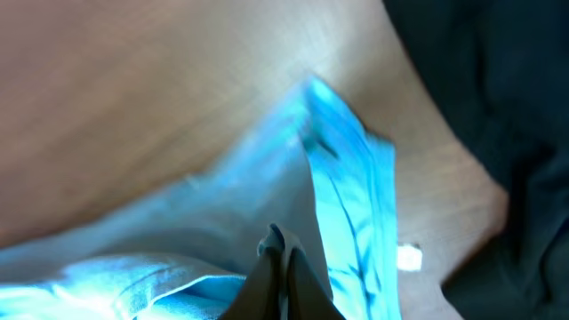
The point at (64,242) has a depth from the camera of 373 millimetres.
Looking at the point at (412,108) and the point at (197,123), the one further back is the point at (197,123).
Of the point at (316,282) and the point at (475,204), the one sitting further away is the point at (475,204).
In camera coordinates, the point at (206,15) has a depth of 258 millimetres.
